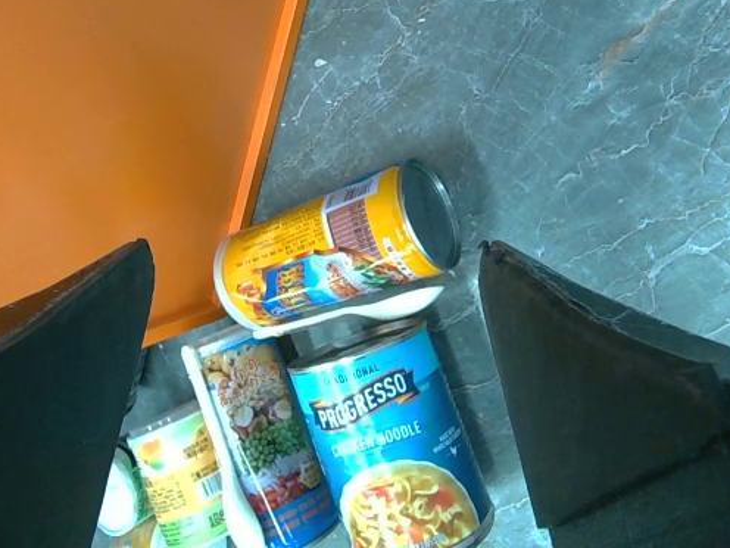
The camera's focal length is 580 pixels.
Could you work out how far sideways the hand must move to line up with the blue-labelled can near 283,482? Report lengths in centimetres. No need to be exact. Say it as you would aloud.
left by two centimetres

am i left of the white spoon near 243,526
no

